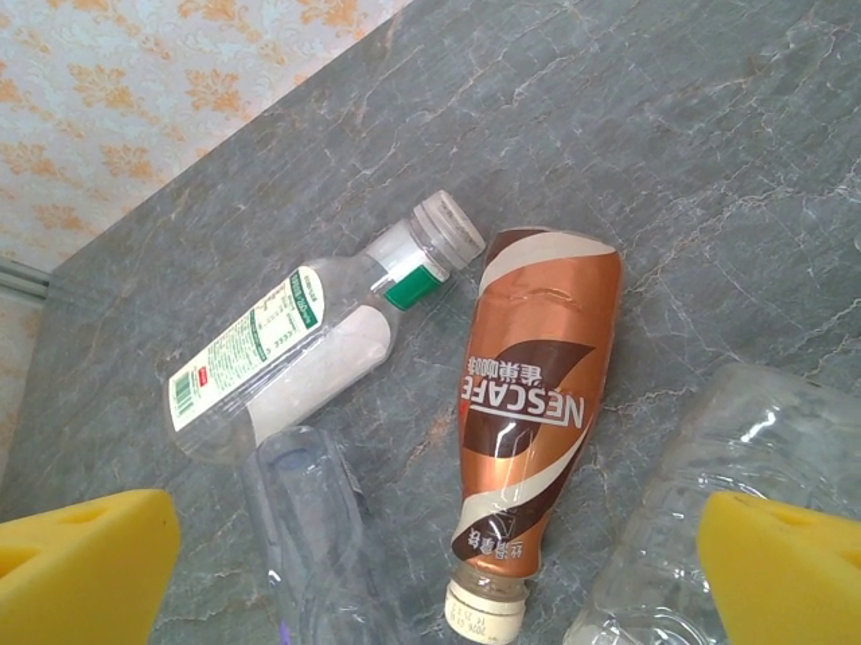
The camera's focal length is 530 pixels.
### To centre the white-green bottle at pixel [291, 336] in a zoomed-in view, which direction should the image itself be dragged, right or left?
right

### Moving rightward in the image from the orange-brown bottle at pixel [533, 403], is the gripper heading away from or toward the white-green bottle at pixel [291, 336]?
away from

